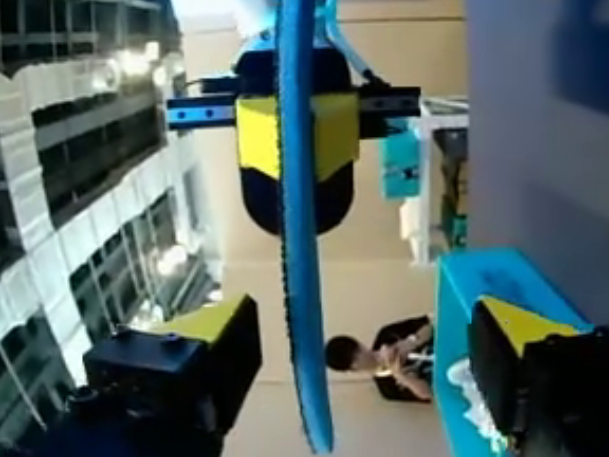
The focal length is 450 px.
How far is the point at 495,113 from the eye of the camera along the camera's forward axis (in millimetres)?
755

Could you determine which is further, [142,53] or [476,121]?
[142,53]

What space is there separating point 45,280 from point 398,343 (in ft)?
13.138

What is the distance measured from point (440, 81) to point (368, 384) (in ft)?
5.734

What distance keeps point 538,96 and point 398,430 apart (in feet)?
6.689

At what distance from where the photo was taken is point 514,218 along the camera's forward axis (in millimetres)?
713

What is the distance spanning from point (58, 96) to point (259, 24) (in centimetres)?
505.7

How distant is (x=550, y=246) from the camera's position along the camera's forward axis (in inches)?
22.73

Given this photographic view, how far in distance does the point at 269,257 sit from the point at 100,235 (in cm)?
337.5

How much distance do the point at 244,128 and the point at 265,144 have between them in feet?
0.052

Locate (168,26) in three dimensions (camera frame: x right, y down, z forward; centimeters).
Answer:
(-229.1, -310.9, 644.1)

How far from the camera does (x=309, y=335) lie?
0.403 ft

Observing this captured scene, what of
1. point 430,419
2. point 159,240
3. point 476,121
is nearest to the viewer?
point 476,121

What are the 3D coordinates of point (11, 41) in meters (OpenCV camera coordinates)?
(-3.392, -1.832, 3.930)

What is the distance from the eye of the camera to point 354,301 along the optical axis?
275.0 centimetres

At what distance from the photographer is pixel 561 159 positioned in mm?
516

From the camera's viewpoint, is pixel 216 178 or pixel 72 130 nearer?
pixel 216 178

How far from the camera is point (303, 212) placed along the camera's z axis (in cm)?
11.4

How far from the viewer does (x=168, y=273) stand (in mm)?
7012

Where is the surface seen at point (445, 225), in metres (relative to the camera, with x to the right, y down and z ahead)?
(0.731, -0.003, 2.270)

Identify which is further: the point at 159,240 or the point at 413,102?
the point at 159,240

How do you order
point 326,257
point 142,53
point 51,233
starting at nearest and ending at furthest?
point 326,257 < point 51,233 < point 142,53

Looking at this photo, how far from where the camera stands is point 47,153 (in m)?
4.707
